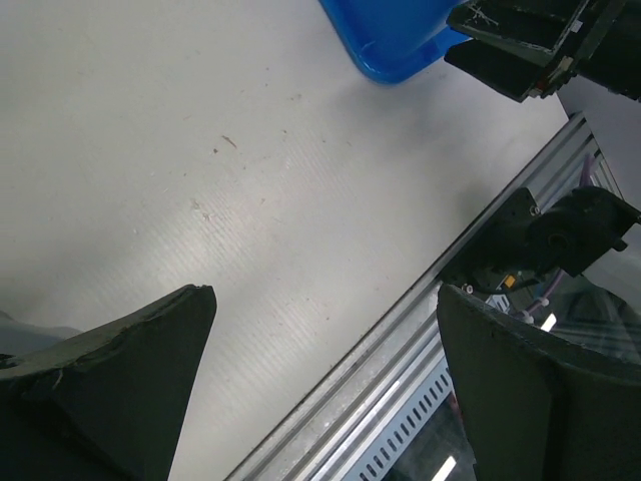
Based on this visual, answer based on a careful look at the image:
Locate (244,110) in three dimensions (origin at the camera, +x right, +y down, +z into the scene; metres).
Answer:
(-0.071, -0.125, 0.367)

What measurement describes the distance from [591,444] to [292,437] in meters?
0.346

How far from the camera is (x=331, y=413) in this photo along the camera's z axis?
387 millimetres

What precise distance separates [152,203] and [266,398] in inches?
7.80

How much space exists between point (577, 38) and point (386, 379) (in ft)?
1.121

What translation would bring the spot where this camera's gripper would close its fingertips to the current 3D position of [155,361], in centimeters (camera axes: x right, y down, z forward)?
(-4.4, 1.3, -4.5)

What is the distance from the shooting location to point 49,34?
30.0 cm

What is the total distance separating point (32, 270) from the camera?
28.3cm

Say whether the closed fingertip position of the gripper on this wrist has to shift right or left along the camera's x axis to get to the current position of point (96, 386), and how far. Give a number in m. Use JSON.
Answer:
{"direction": "left", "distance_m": 0.045}

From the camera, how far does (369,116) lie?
16.95 inches

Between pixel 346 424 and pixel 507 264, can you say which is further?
pixel 507 264

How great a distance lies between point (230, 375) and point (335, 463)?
0.144 metres

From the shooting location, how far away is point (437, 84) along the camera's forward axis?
48.1cm

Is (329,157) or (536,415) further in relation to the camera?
(329,157)

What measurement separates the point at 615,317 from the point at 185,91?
70.5cm

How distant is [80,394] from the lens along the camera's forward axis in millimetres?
73

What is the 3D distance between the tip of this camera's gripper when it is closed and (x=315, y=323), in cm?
24.2

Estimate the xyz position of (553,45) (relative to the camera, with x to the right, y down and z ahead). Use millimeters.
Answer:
(157, -135, 263)

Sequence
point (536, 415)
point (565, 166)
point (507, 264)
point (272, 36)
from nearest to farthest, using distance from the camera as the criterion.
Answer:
point (536, 415) → point (272, 36) → point (507, 264) → point (565, 166)

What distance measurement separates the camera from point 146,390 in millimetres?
100

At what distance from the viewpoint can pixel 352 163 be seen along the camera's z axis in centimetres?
41.6

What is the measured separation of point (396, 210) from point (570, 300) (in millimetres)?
341

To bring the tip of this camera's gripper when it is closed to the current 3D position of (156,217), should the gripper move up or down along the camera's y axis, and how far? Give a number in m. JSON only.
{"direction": "up", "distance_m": 0.040}

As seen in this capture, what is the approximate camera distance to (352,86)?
42.3 cm

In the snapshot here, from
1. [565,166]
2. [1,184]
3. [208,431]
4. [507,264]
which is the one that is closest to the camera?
[1,184]

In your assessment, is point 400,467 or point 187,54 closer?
point 187,54

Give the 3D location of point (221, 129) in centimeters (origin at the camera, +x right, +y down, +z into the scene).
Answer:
(-9.0, -10.4, 35.6)
